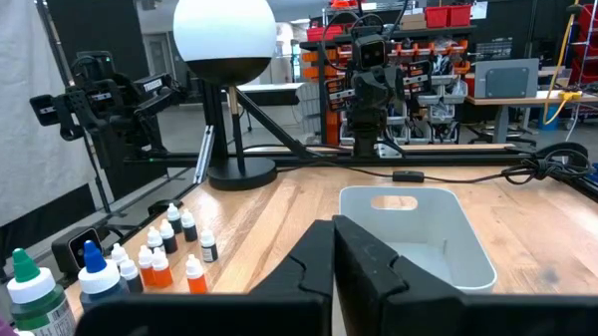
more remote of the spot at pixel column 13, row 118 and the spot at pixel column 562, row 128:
The spot at pixel column 562, row 128.
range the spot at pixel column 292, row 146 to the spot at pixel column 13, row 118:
2.01 metres.
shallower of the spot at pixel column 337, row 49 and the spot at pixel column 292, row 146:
The spot at pixel column 292, row 146.
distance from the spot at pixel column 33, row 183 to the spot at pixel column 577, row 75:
4.52 metres.
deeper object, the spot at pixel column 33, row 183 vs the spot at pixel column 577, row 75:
The spot at pixel column 577, row 75.
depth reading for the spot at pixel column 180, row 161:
0.84 metres.
